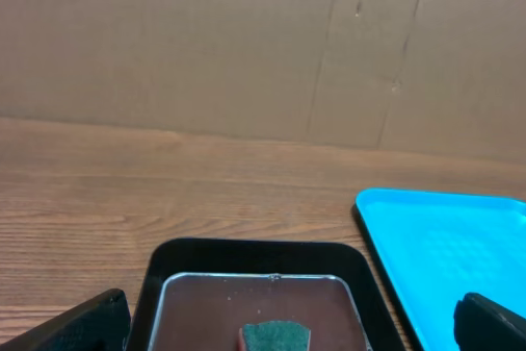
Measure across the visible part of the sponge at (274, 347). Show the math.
Real size: about 5.0 cm
Opposite edges: (239, 347), (309, 347)
Size in pixels = 309 - 239 = 70 px
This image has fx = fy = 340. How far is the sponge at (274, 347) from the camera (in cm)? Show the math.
Distance from the camera = focal length * real size / size in pixels = 340 * 5.0 / 70 = 24.3 cm
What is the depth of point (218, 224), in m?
0.388
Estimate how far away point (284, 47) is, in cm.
54.8
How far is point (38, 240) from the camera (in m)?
0.325
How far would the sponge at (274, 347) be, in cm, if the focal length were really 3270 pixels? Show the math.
Distance from the camera = focal length * real size / size in pixels = 3270 * 5.0 / 70 = 233.6 cm
